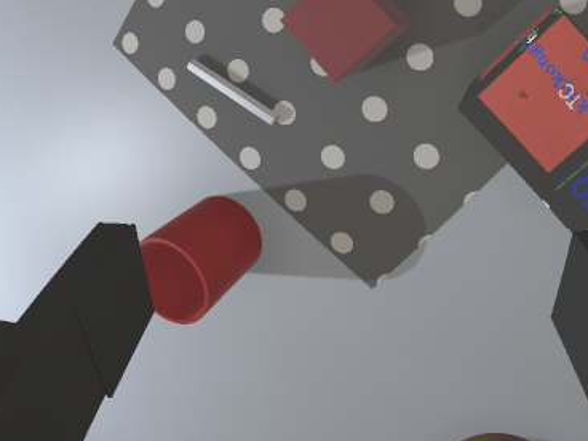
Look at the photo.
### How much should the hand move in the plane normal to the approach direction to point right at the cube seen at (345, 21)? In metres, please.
left by 0.006 and up by 0.024

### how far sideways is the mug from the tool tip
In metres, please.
left by 0.094

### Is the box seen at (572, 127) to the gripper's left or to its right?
right

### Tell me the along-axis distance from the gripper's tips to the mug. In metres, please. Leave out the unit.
0.200

